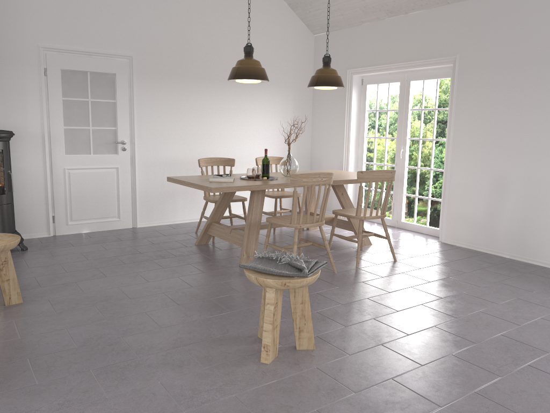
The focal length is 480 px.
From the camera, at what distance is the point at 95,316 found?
10.4 feet

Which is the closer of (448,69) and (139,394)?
(139,394)

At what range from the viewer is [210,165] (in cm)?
565

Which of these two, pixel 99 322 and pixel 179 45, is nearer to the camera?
pixel 99 322

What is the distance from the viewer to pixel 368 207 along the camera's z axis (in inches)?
266

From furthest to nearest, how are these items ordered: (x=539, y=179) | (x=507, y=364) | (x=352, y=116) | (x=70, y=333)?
(x=352, y=116) → (x=539, y=179) → (x=70, y=333) → (x=507, y=364)

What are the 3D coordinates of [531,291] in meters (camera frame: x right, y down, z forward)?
(2.08, 0.69, 3.86)

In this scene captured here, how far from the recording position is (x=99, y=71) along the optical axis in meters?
5.45

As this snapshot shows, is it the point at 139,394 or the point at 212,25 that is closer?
the point at 139,394

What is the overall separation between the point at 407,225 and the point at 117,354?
4.41 metres

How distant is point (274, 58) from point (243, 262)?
3542mm

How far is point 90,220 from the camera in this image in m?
5.64

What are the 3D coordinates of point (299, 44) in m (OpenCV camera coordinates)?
(0.37, -2.37, 6.97)

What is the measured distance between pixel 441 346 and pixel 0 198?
411 cm

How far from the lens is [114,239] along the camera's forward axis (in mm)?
5308

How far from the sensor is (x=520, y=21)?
460cm

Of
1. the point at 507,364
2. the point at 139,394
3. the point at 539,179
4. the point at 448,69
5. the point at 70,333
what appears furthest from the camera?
the point at 448,69

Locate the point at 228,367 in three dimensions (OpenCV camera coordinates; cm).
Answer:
(-25, 85, 253)

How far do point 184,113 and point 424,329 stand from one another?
4.20 m

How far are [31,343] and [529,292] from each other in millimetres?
3620

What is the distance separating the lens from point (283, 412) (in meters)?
2.14

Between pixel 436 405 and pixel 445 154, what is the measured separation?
12.9 ft

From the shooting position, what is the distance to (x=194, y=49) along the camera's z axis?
6056 mm
